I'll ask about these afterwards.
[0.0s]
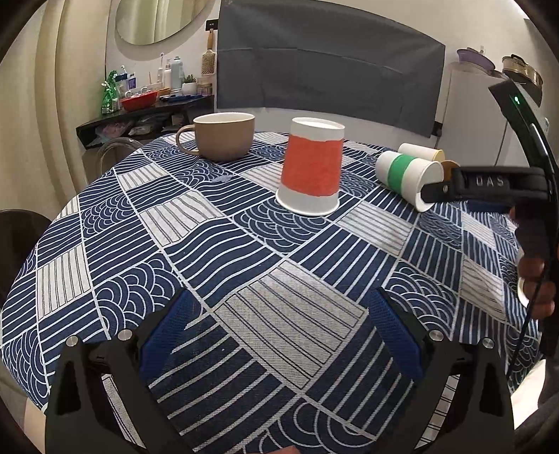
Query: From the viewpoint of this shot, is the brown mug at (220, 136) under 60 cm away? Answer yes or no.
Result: yes
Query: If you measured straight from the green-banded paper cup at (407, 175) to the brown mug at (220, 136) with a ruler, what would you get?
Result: 26.2 cm
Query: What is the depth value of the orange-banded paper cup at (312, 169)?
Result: 20.2 cm
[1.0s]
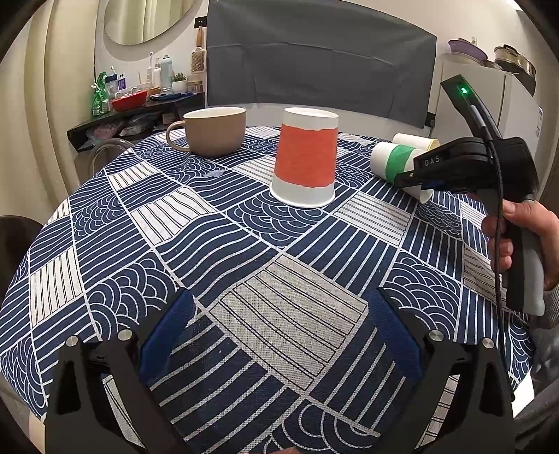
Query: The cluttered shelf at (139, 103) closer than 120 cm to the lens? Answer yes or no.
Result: yes
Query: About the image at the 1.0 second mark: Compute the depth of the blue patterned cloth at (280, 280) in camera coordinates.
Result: 14.5 cm
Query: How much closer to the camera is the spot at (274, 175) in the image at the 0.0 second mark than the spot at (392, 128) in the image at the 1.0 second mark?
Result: 67.2 cm
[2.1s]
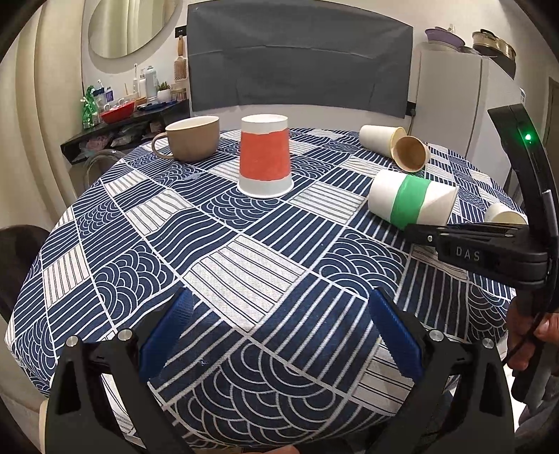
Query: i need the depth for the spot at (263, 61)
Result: 80.5 cm
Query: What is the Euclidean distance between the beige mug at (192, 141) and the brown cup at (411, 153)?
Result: 40.7 cm
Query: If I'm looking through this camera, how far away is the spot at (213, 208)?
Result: 24.3 cm
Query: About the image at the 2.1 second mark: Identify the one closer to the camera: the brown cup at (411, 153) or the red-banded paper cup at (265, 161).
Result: the red-banded paper cup
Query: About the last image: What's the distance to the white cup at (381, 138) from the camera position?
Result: 38.2 cm
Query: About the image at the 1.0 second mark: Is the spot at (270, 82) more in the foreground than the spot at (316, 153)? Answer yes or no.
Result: no
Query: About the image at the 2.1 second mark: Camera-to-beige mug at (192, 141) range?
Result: 31.8 cm
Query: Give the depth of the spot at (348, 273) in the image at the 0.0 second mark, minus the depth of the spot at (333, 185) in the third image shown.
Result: -12.9 cm
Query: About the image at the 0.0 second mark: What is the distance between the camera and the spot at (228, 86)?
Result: 85.3 cm
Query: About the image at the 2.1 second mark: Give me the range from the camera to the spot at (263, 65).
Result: 81.6 cm
